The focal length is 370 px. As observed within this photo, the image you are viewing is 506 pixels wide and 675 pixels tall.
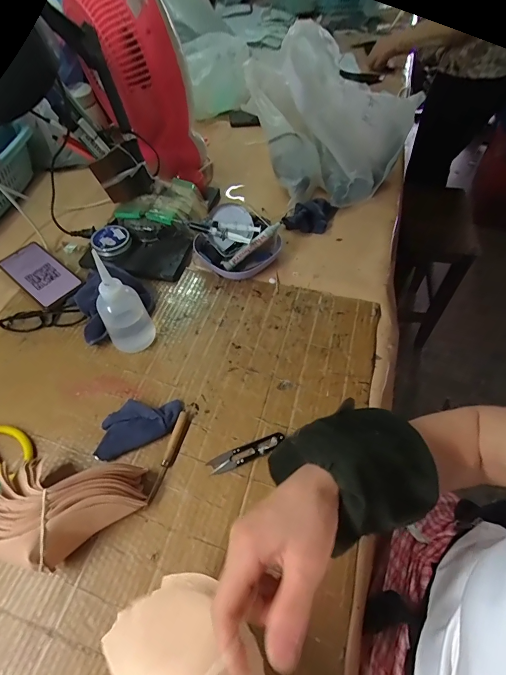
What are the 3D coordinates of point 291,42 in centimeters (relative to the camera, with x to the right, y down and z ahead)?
(6.9, -52.5, 65.2)

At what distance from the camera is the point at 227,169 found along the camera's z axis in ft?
3.382

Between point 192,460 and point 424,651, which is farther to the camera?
point 192,460

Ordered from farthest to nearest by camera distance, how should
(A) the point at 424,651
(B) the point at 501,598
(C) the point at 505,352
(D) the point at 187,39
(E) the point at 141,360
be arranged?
(C) the point at 505,352
(D) the point at 187,39
(E) the point at 141,360
(A) the point at 424,651
(B) the point at 501,598

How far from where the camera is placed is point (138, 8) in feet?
2.024

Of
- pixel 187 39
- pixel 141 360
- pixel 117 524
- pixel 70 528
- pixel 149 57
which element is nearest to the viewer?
pixel 70 528

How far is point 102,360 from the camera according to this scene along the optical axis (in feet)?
1.799

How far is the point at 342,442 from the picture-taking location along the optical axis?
0.952ft

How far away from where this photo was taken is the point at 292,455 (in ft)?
0.984

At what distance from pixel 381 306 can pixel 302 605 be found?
46.3cm

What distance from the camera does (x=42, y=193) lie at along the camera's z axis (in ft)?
2.346

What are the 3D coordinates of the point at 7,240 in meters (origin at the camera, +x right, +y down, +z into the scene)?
(-0.471, -0.186, 0.701)

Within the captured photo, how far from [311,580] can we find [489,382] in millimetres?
1597

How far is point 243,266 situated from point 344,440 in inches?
15.55

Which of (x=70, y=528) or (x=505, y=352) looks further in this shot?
(x=505, y=352)

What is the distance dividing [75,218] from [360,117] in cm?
60.9

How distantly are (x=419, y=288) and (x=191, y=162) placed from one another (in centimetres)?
106.6

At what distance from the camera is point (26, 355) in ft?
1.850

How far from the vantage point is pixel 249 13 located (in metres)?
1.478

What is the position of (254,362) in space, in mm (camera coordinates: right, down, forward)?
(3, 37, 544)

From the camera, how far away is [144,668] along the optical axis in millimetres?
268

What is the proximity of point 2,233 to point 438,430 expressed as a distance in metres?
0.806
